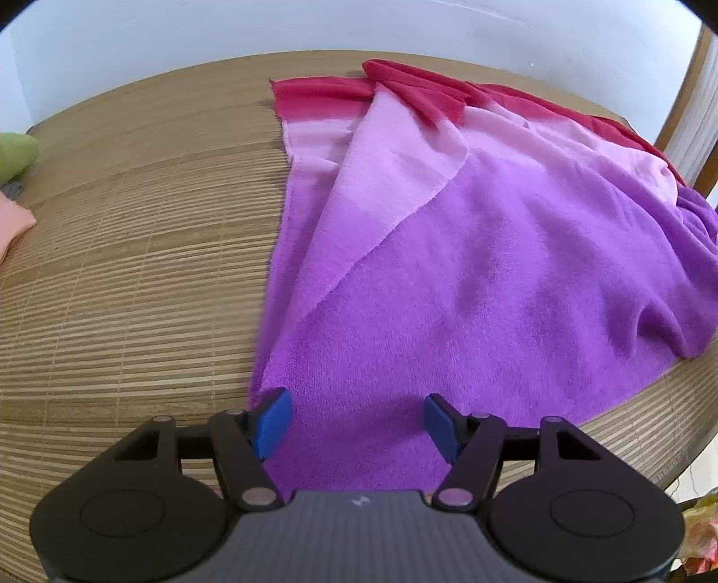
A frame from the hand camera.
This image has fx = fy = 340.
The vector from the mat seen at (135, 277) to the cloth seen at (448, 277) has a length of 0.228 metres.
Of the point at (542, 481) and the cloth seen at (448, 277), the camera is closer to the point at (542, 481).
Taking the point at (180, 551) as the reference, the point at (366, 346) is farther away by 0.145 metres.
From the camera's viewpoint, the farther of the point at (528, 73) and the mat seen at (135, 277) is the point at (528, 73).
